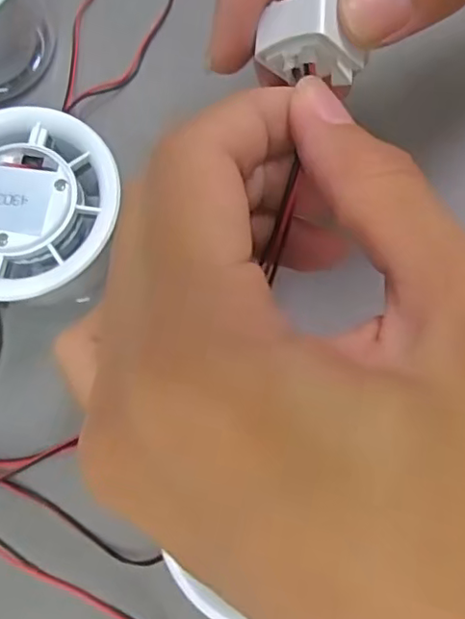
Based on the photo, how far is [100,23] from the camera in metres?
0.228

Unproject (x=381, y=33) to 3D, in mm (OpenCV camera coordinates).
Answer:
(33, -62, 121)

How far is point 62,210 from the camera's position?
16.2 cm

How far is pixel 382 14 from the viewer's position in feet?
0.389

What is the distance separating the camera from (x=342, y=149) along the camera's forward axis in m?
0.111

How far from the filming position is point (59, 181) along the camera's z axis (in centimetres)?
16.2

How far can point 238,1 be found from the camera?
12.0cm

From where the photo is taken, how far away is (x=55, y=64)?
227mm

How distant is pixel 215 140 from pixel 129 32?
0.157m

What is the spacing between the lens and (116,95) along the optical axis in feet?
0.726

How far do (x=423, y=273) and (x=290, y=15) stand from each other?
0.214 feet

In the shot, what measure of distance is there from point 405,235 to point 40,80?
185 millimetres

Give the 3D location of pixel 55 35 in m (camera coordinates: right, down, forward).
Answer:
(-0.075, -0.115, 0.225)

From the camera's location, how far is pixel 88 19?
0.747 feet

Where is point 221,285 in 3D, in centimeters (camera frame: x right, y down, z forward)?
(-0.2, -0.4, 8.6)
